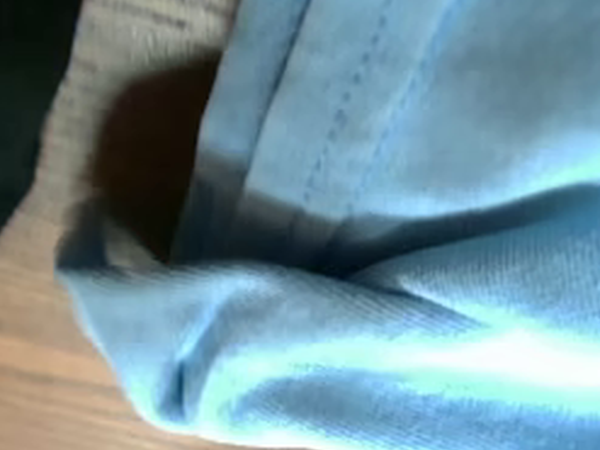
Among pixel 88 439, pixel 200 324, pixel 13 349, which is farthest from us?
pixel 88 439

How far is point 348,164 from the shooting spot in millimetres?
107

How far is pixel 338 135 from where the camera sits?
104 millimetres

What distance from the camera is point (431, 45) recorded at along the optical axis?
0.313 ft

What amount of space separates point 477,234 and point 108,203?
2.57 inches

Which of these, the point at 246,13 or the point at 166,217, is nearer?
the point at 246,13

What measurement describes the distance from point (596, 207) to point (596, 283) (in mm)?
10

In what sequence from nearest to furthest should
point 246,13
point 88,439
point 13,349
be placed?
point 246,13, point 13,349, point 88,439

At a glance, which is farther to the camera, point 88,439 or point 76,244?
point 88,439

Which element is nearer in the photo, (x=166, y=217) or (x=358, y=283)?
(x=358, y=283)

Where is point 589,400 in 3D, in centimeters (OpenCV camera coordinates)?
(4.9, 3.0, 13.6)

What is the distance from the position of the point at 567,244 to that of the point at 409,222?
21 millimetres

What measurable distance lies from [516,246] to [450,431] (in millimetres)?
43

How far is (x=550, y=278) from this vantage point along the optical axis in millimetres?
108

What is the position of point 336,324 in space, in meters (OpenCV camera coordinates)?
(0.005, 0.015, 0.116)

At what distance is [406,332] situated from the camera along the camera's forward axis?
4.54 inches

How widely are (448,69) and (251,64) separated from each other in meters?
0.025

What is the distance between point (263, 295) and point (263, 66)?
0.110 ft

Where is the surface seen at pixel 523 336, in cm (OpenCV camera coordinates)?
(3.1, 1.6, 11.3)

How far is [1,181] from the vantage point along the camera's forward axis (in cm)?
13.1

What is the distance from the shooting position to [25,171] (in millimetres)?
131

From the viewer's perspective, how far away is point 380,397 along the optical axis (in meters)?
0.133

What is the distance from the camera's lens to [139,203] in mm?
139
